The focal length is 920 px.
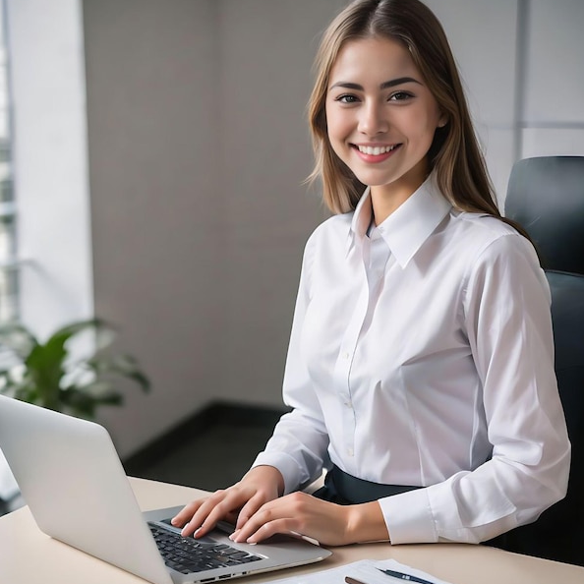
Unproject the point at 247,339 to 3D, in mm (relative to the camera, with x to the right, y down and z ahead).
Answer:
(-206, 220, 4263)

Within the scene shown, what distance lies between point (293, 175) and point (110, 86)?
0.99m

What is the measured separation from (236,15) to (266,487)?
304 cm

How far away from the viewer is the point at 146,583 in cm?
110

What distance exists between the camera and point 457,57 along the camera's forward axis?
240 centimetres

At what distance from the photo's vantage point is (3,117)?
10.6 ft

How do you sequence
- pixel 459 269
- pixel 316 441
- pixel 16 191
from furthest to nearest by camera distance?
pixel 16 191, pixel 316 441, pixel 459 269

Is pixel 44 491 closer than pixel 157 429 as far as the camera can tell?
Yes

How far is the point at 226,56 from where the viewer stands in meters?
4.05

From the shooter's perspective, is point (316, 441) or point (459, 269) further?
point (316, 441)

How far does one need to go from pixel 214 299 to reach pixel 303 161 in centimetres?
75

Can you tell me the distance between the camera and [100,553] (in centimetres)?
116

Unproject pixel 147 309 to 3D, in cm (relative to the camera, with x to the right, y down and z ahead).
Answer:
(-57, 7, 367)

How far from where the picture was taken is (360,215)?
154 centimetres

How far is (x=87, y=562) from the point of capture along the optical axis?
46.2 inches

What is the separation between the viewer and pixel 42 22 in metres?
3.18

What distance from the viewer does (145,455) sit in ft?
12.2

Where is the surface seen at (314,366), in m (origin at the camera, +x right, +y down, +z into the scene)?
(0.04, 0.12, 1.49)

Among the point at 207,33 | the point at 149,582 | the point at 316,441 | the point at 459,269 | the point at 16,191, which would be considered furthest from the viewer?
the point at 207,33

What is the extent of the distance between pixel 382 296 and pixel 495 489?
334 millimetres

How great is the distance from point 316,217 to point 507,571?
2.97 m

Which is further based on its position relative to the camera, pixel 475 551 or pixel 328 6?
pixel 328 6

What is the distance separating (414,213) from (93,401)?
6.17 feet
